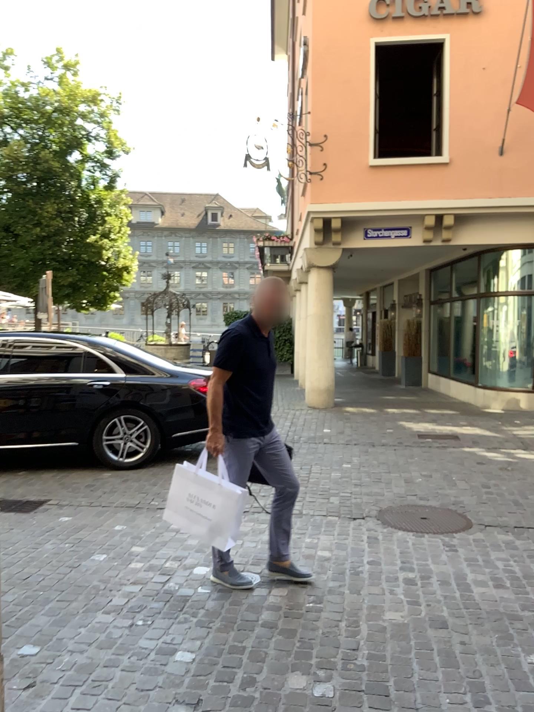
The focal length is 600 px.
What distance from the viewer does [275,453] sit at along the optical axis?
3.44 metres

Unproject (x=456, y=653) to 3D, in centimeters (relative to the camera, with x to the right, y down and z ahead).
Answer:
(85, 136, 271)

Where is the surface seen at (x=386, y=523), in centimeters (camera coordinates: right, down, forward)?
(91, 129, 457)

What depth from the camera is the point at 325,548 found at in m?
4.04

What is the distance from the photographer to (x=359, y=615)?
3.08m

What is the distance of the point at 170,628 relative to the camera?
291cm

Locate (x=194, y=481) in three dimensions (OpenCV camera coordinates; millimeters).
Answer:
(-398, 690, 3236)

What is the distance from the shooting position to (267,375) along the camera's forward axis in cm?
335

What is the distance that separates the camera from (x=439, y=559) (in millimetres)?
3879

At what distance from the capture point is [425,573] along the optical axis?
3643 mm

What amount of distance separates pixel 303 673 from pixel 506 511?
2.96 m

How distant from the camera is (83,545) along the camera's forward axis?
4.11 m

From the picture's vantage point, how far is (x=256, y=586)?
3.39 metres

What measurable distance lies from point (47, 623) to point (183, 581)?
793 millimetres

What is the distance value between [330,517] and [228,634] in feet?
6.39
